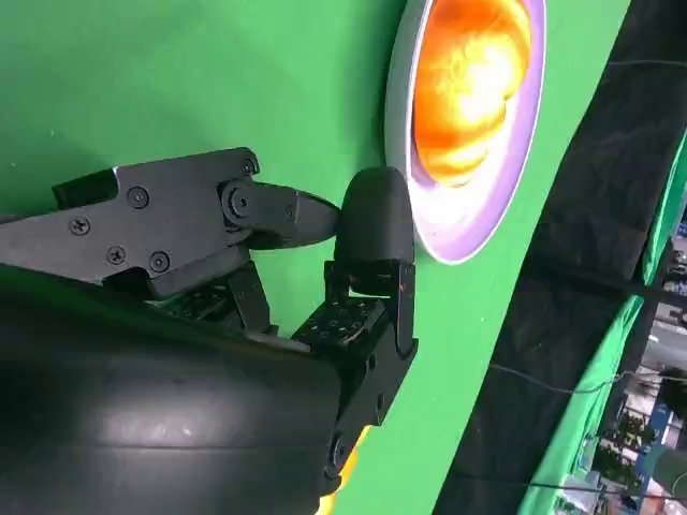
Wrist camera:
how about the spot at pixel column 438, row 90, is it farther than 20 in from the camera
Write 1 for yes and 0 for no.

0

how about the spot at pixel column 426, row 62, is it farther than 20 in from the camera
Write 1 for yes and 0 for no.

0

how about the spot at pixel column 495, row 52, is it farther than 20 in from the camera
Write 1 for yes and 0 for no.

0

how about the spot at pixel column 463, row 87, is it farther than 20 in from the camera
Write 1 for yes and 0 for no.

0

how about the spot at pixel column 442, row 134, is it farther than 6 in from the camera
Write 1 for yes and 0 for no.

1

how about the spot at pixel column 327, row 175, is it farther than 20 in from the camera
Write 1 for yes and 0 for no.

0

